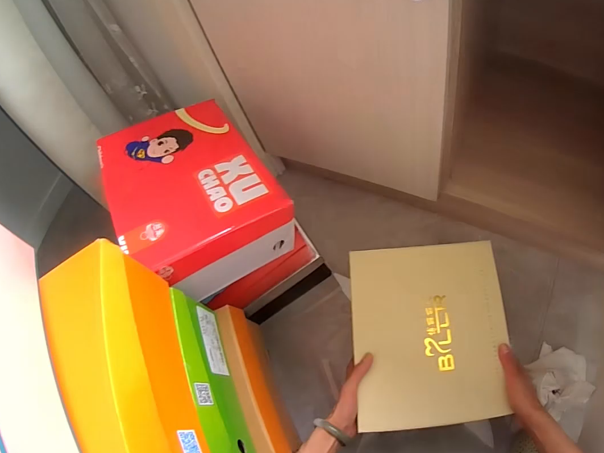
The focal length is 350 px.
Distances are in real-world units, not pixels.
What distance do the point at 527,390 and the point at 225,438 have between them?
0.411 meters

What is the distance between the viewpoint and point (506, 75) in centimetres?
57.1

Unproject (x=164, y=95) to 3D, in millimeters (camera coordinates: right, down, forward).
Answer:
(-325, -293, 721)

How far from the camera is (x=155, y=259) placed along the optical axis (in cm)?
39.1

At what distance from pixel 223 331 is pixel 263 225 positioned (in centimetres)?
16.0

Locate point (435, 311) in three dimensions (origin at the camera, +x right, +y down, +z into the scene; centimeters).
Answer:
(20.2, 13.2, 49.8)

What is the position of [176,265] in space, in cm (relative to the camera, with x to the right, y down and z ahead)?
(-15.2, 4.5, 40.2)

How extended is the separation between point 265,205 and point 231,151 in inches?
4.84

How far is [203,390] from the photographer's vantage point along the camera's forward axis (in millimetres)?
340

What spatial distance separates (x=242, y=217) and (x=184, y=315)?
0.454ft

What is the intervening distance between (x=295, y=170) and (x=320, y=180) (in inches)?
3.06

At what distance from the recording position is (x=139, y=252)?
39.5 centimetres

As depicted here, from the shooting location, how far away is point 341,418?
1.466 ft

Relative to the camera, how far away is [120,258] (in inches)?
11.55

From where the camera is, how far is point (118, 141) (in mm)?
509

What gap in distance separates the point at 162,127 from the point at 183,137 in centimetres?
5.1

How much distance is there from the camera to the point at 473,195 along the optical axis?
60.4 centimetres

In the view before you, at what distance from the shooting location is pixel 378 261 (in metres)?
0.558
